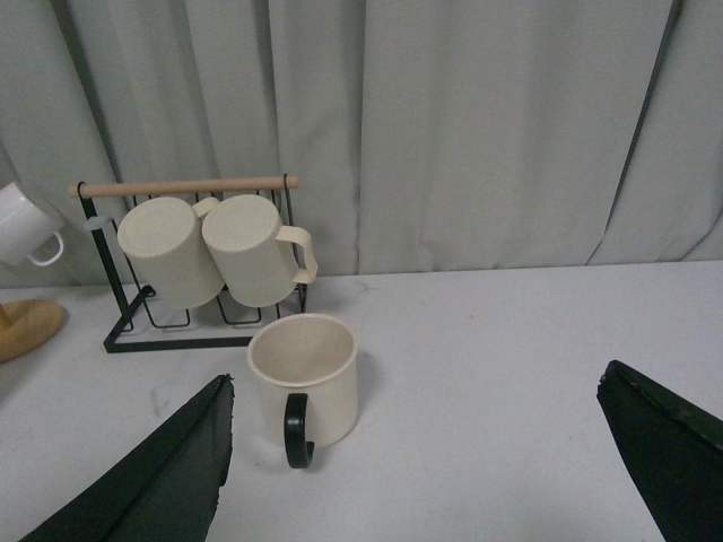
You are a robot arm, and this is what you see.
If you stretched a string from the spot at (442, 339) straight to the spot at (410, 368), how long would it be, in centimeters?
6.2 cm

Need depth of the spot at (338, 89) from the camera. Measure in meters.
0.491 m

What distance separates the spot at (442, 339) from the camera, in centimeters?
51.7 cm

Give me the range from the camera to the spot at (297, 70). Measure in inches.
18.3 in

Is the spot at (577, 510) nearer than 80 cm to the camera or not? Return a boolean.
True

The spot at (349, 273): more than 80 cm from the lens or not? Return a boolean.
False

